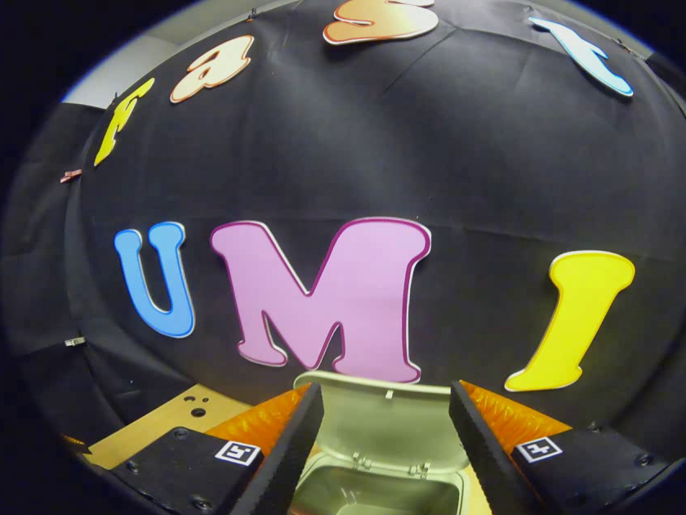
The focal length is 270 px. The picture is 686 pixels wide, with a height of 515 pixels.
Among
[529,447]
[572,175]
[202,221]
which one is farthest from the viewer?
[202,221]

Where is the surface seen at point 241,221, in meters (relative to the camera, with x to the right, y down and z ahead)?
(-0.154, -0.062, 0.374)

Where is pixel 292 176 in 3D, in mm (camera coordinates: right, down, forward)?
(-70, -122, 335)

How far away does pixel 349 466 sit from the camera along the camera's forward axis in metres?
0.229

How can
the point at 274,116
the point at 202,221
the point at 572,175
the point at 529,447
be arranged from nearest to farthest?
1. the point at 529,447
2. the point at 572,175
3. the point at 274,116
4. the point at 202,221

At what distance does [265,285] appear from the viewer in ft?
1.280

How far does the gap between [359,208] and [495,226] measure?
0.165m

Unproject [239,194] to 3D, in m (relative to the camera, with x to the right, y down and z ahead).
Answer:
(-0.158, -0.108, 0.368)

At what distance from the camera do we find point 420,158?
11.04 inches

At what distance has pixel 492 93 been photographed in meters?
0.224

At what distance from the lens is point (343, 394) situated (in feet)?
0.634

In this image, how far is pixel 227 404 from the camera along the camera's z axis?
662mm

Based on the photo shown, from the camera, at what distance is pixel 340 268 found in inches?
13.54

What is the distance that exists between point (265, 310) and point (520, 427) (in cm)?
39.2

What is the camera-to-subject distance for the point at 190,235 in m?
0.416

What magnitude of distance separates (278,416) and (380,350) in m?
0.287

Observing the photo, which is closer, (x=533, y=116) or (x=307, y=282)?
(x=533, y=116)

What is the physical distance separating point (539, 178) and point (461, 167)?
0.098 m

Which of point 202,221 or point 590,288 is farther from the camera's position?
point 202,221

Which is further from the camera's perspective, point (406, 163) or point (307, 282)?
point (307, 282)

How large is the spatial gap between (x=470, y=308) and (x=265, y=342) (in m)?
0.345

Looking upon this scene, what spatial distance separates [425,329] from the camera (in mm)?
333

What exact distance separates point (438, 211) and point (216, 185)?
33.6 cm
